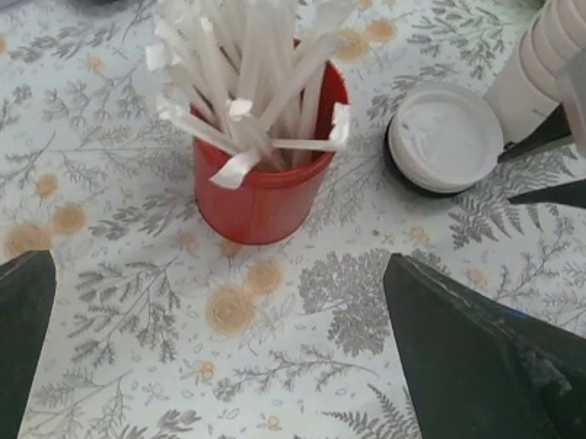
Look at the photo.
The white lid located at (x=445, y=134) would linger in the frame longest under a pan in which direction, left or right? right
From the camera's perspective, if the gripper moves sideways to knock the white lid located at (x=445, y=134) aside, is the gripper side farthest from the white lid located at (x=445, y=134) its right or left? left
